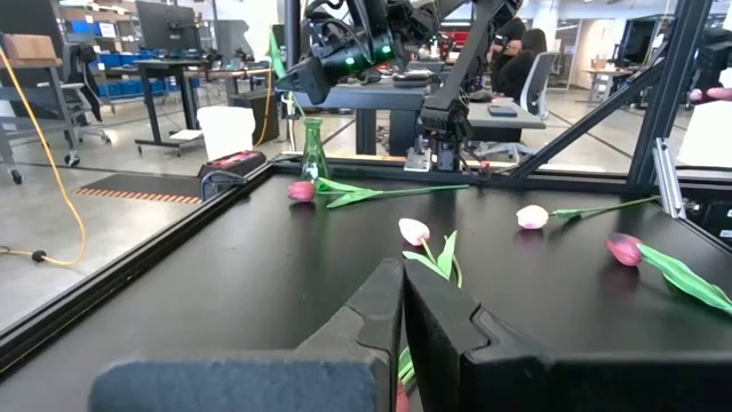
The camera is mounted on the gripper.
Question: Which direction must the leaf at x=684, y=279 be moved, horizontally, to be centred in the photograph?
Answer: Left.

Question: which way from the pale pink tulip at x=415, y=230 are the jaws in the image, right or left?
Answer: Left.

Question: Is a 0.2 m forward movement of the gripper going to undershoot the pale pink tulip at x=415, y=230 with the fingertips? (Y/N)
Answer: Y.

Question: Should the gripper go up or down in the frame to approach the leaf at x=684, y=279?
Answer: Down.

